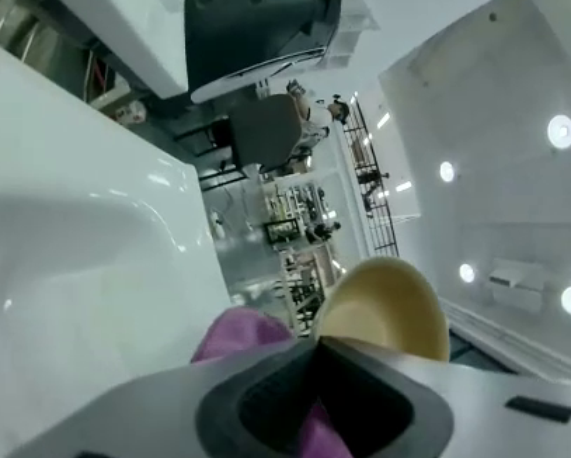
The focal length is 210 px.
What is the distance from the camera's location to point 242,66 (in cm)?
86.6

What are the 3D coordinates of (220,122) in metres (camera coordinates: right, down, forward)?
(-0.411, -0.653, 1.236)

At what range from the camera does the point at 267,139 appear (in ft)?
3.749

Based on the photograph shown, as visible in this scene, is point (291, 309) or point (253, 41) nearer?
point (253, 41)

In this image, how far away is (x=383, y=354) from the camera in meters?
0.075

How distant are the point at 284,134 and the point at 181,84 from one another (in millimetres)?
846

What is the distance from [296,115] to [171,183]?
98.8 centimetres

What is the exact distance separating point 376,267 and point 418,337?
7.0 cm

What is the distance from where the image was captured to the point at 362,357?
3.00 inches

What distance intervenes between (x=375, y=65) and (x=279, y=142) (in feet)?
8.966

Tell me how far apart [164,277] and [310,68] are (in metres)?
3.014

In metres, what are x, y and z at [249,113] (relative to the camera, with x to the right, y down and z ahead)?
(-0.222, -0.664, 1.144)

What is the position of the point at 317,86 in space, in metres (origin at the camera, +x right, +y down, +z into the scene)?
(0.445, -2.219, 2.914)

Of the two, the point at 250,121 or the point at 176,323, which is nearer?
the point at 176,323

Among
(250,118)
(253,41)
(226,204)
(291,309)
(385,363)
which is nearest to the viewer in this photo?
(385,363)

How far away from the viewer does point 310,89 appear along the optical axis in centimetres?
297.9

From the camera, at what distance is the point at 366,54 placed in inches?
85.97

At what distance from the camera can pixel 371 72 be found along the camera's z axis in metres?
2.724

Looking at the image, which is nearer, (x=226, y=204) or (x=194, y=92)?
(x=194, y=92)

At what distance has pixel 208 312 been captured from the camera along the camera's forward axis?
31.2 cm

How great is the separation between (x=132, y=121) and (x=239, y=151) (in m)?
0.593

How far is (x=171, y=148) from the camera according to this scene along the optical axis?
4.000 ft

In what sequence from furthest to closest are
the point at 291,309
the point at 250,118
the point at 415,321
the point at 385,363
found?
1. the point at 291,309
2. the point at 250,118
3. the point at 415,321
4. the point at 385,363
